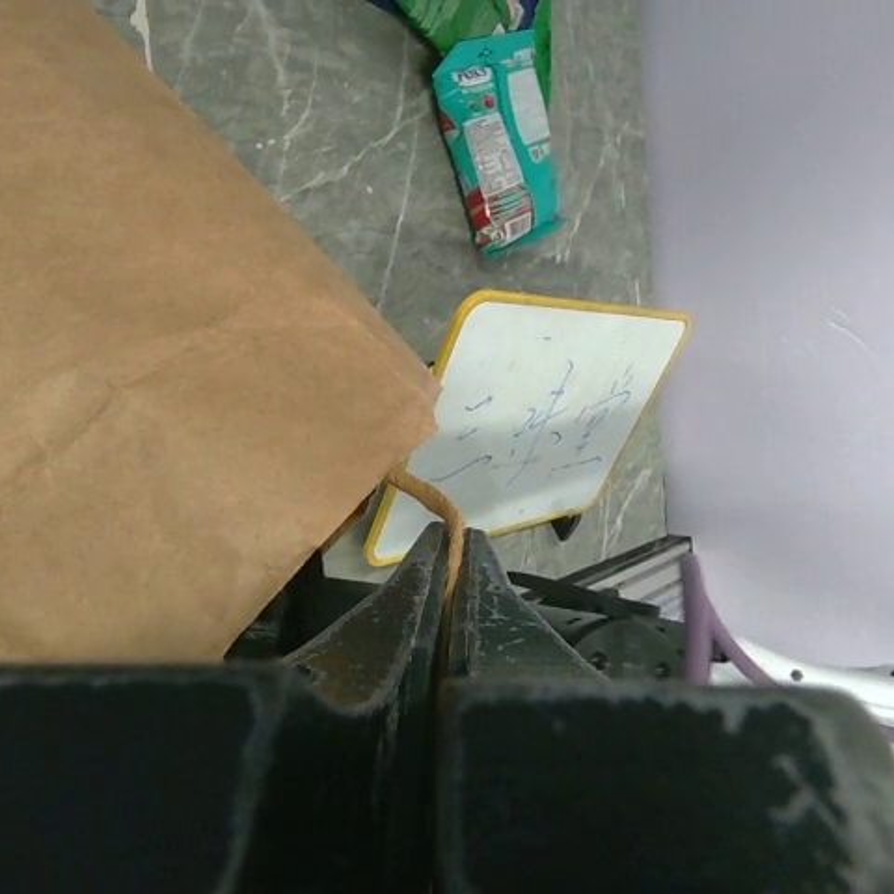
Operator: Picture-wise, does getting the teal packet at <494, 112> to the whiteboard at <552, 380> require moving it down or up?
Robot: Down.
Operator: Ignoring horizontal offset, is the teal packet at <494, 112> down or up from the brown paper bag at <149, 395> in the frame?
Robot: Up.
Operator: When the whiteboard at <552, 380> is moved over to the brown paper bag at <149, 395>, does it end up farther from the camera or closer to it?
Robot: Closer.
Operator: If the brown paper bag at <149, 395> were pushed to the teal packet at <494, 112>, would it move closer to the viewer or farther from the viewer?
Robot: Farther.
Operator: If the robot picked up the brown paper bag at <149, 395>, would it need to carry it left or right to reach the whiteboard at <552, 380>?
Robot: Right.
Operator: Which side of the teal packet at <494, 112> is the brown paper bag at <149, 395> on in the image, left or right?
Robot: Left.
